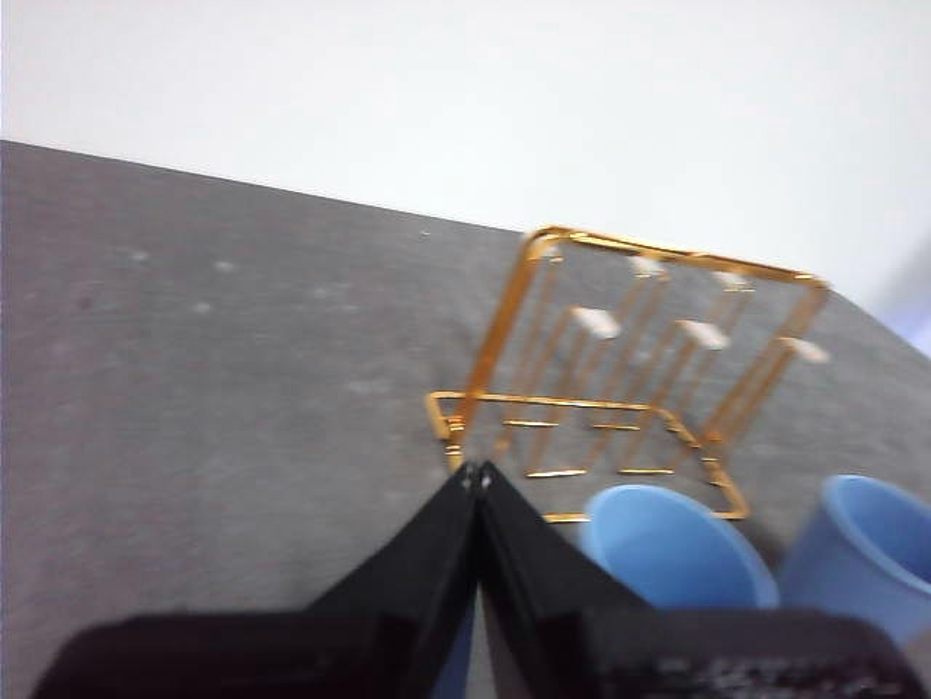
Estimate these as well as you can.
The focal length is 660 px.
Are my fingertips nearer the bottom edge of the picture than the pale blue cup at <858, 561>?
no
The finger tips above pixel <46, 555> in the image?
yes
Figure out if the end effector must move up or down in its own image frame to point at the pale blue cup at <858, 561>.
down
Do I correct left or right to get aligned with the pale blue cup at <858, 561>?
right
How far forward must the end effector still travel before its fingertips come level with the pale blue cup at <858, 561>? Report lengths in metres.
0.162 m
